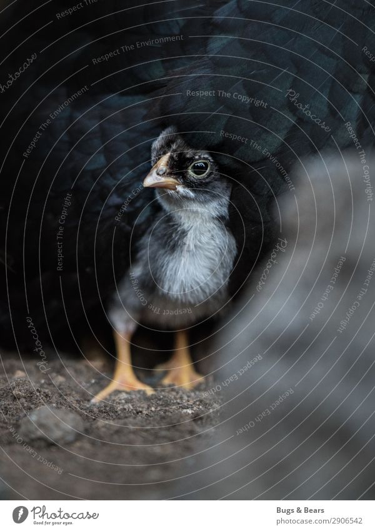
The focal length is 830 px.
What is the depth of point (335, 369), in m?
0.38
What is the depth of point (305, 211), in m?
0.38
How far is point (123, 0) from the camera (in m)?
0.38
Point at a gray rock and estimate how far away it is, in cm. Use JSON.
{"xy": [51, 426], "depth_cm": 36.0}
